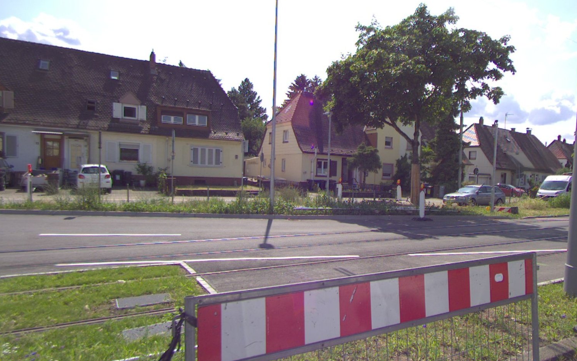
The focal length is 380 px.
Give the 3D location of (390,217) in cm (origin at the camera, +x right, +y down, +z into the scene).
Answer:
(433, 148, 1568)

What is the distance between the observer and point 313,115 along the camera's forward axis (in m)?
36.3

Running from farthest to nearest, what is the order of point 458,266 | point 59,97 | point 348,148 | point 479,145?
point 479,145
point 348,148
point 59,97
point 458,266

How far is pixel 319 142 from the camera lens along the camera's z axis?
34.1 m

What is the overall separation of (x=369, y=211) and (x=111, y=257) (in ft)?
36.6

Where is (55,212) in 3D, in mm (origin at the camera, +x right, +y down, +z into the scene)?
(-7720, 1047, 13125)

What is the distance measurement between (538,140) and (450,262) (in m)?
66.6

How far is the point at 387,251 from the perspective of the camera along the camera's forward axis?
8.24m

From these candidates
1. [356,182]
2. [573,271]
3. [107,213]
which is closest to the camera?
[573,271]

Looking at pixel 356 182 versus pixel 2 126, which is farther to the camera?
pixel 356 182

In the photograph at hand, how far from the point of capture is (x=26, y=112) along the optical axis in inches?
983

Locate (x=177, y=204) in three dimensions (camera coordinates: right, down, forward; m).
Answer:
(-4.29, 0.91, 14.99)

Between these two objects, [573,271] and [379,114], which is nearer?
[573,271]

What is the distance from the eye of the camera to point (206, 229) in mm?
10458

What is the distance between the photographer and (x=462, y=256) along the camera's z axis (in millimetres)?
8061

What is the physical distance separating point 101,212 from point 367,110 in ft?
43.6

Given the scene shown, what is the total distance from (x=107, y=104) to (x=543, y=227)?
1066 inches

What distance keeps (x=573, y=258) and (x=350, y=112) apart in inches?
690

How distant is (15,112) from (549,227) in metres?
29.0

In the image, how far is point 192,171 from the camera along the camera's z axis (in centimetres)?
2880

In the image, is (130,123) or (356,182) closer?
(130,123)

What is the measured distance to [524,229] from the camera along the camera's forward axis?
12609 mm

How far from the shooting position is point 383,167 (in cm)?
3759
